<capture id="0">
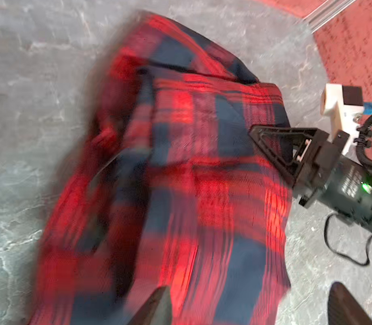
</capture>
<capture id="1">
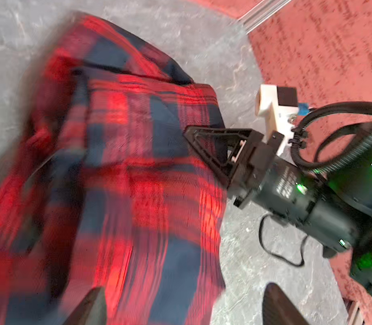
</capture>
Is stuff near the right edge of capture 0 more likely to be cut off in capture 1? No.
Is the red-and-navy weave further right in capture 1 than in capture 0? No.
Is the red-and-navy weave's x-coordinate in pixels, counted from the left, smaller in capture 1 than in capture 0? Yes.
